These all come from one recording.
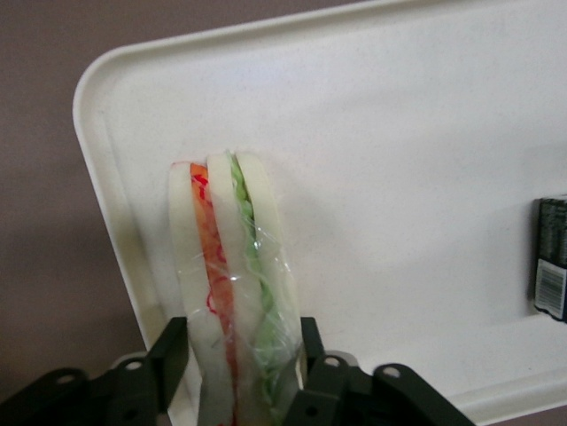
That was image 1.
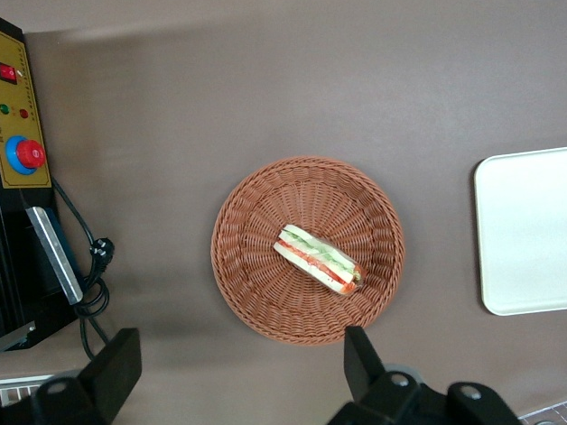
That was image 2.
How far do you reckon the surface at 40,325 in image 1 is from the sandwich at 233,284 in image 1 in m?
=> 0.140 m
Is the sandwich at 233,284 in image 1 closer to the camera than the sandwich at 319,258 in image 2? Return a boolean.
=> True
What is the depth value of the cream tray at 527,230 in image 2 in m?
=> 0.566 m
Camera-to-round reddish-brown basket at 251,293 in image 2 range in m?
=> 0.573 m
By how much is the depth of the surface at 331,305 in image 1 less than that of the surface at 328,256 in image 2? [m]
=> 0.270 m
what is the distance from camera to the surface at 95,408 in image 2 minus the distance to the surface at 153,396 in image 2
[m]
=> -0.515 m
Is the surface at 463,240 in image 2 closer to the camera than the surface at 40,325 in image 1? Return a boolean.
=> False
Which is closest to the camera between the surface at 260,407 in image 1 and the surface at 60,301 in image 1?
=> The surface at 260,407 in image 1
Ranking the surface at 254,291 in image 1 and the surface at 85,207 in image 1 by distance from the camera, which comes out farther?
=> The surface at 85,207 in image 1
